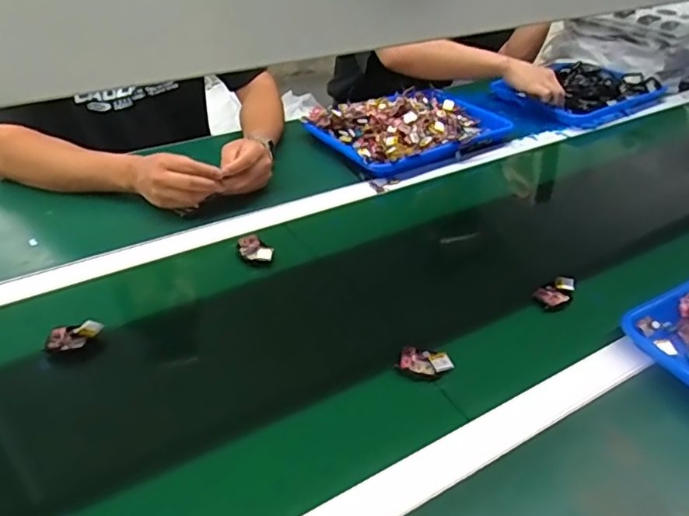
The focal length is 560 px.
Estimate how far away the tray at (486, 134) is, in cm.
103.8
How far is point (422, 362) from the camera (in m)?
0.57
